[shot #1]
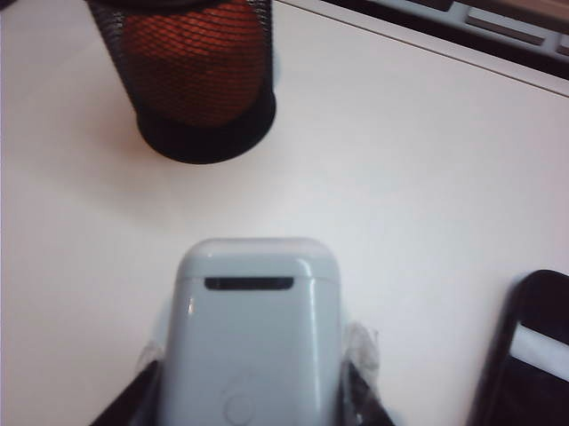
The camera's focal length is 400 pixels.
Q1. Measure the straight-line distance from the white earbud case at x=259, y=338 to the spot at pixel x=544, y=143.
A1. The actual distance between the white earbud case at x=259, y=338 and the spot at pixel x=544, y=143 is close to 22.3 cm.

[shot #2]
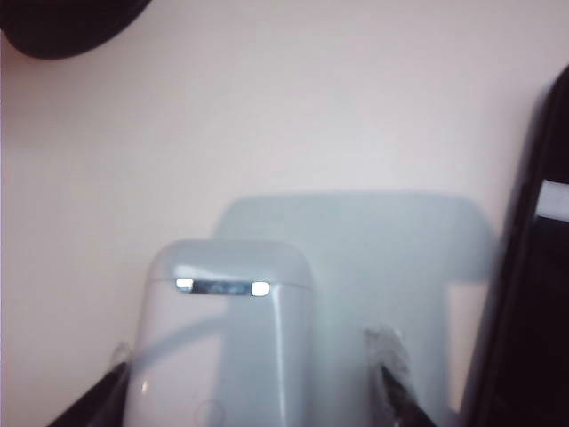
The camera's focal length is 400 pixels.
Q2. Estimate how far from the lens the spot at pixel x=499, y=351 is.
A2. The distance from the camera to the spot at pixel x=499, y=351 is 9.4 cm.

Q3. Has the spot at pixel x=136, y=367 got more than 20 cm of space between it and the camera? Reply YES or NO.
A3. NO

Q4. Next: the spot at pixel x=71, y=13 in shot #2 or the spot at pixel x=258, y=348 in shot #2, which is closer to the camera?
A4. Between the spot at pixel x=71, y=13 in shot #2 and the spot at pixel x=258, y=348 in shot #2, the lens is nearest to the spot at pixel x=258, y=348 in shot #2.

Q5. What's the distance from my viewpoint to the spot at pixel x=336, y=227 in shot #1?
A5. Measured from the camera, the spot at pixel x=336, y=227 in shot #1 is 20.7 cm away.

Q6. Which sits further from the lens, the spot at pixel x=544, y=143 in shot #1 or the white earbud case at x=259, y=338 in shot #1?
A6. Of the white earbud case at x=259, y=338 in shot #1 and the spot at pixel x=544, y=143 in shot #1, the one farther from the camera is the spot at pixel x=544, y=143 in shot #1.

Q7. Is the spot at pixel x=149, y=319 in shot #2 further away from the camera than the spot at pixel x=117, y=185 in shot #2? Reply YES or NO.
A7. NO

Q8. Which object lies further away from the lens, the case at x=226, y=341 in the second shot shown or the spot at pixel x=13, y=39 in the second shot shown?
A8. Comparing how far the case at x=226, y=341 in the second shot shown and the spot at pixel x=13, y=39 in the second shot shown are from the camera, the farther is the spot at pixel x=13, y=39 in the second shot shown.

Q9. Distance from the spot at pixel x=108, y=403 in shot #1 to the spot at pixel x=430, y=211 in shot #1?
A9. Between the spot at pixel x=430, y=211 in shot #1 and the spot at pixel x=108, y=403 in shot #1, the distance is 17.3 cm.

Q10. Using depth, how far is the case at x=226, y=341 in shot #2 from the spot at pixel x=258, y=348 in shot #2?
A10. The case at x=226, y=341 in shot #2 and the spot at pixel x=258, y=348 in shot #2 are 0.8 cm apart.

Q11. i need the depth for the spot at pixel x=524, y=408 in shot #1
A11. The spot at pixel x=524, y=408 in shot #1 appears at a camera distance of 15.6 cm.

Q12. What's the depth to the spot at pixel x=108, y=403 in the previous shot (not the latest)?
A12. Measured from the camera, the spot at pixel x=108, y=403 in the previous shot (not the latest) is 16.6 cm away.

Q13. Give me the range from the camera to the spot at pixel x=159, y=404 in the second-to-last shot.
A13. Relative to the camera, the spot at pixel x=159, y=404 in the second-to-last shot sits at a depth of 8.8 cm.

